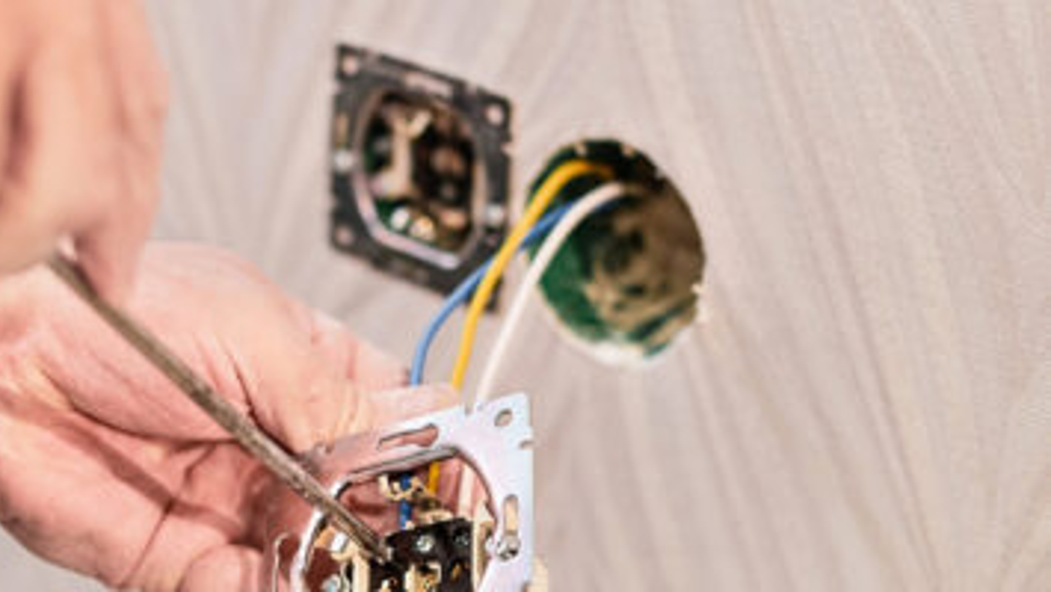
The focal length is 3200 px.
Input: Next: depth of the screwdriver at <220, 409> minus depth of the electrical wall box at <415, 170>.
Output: Close to -17.8 centimeters.
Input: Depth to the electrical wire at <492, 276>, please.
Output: That's 92.6 centimeters.
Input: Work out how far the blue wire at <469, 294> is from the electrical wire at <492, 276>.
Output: I'd say 3.2 centimeters.
